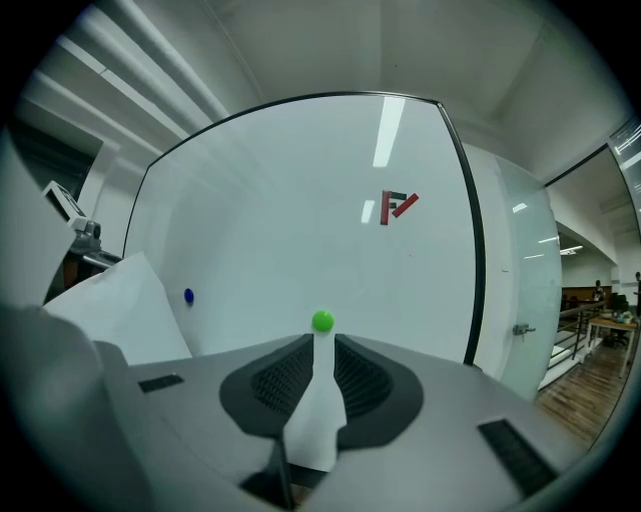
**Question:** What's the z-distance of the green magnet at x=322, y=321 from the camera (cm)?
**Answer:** 20.2 centimeters

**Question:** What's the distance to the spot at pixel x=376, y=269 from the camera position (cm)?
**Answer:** 20.0 centimeters

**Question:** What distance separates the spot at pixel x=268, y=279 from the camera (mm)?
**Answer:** 224 millimeters

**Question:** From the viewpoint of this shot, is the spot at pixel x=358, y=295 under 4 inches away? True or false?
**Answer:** False

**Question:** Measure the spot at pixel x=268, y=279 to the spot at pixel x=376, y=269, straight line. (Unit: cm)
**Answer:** 15.9 centimeters

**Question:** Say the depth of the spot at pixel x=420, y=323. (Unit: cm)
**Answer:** 17.9 centimeters

